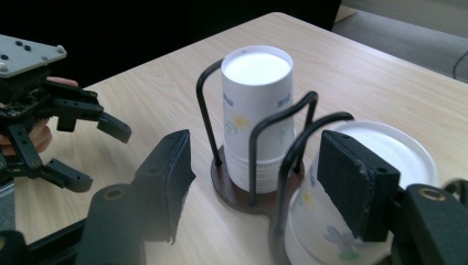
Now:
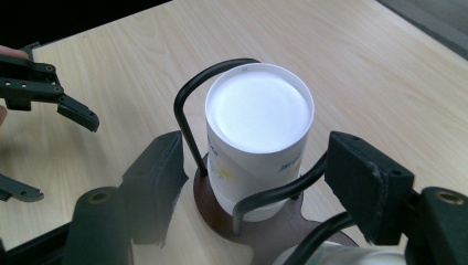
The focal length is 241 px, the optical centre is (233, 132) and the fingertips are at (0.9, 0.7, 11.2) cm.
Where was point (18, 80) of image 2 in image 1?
[72, 100]
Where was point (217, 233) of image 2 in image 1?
[236, 209]
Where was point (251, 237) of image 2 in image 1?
[265, 206]
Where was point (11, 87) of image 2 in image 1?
[67, 105]
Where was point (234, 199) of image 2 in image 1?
[247, 155]
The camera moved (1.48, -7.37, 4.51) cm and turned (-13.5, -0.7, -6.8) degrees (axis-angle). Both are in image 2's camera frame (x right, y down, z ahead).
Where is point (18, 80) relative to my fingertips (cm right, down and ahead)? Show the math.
Match in image 1: (72, 100)
Lens distortion: small
Without the rotation = (72, 100) rotated by (13.5, 0.7, 6.8) degrees = (74, 19)
Disparity in y = 19 - 80 = -61 px
Pixels from centre = 19 - 132 = -113 px
Depth = (focal length · move down - pixels from centre · move ahead) / disparity = (241 · (-7.37) - (-113) · 4.51) / (-61) = (-1776.17 - (-509.63)) / (-61) = -1266.54 / (-61) = 20.8 cm
Right of the camera ≈ -18.8 cm
Down from the camera ≈ -4.5 cm
Offset = (right, down, depth) - fingertips = (-18.8, -4.5, 20.8) - (0.9, 0.7, 11.2) = (-19.7, -5.2, 9.6) cm
Between the fingers? no
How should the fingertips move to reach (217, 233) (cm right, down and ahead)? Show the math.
Match in image 1: (236, 209)
Lens distortion: small
Without the rotation = (236, 209) rotated by (13.5, 0.7, 6.8) degrees = (233, 150)
Disparity in y = 150 - 233 = -83 px
Pixels from centre = 150 - 132 = 18 px
Depth = (focal length · move down - pixels from centre · move ahead) / disparity = (241 · (-7.37) - 18 · 4.51) / (-83) = (-1776.17 - 81.18) / (-83) = -1857.35 / (-83) = 22.4 cm
Right of the camera = (x - centre x) · depth / focal length = (217 - 233) · 22.4 / 241 = -1.5 cm
Down from the camera = (y - centre y) · depth / focal length = (233 - 132) · 22.4 / 241 = 9.4 cm
Offset = (right, down, depth) - fingertips = (-1.5, 9.4, 22.4) - (0.9, 0.7, 11.2) = (-2.4, 8.7, 11.2) cm
Between the fingers? no
